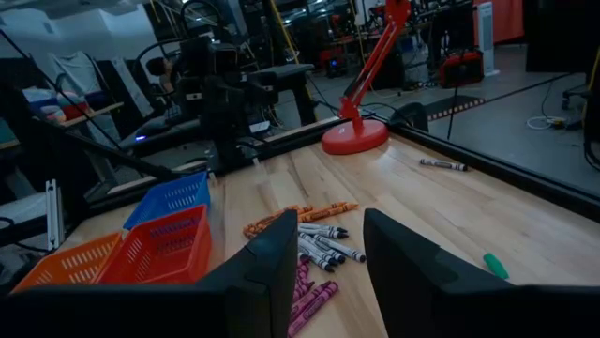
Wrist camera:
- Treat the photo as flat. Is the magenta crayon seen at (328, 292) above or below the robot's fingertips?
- below
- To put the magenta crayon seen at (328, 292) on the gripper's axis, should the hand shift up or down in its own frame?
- down
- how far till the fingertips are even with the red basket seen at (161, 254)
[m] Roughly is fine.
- 0.28m
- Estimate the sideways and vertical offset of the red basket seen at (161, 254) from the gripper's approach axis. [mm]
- left 222mm, down 217mm
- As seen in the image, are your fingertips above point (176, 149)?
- no
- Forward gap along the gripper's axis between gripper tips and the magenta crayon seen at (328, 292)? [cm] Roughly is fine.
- 15cm
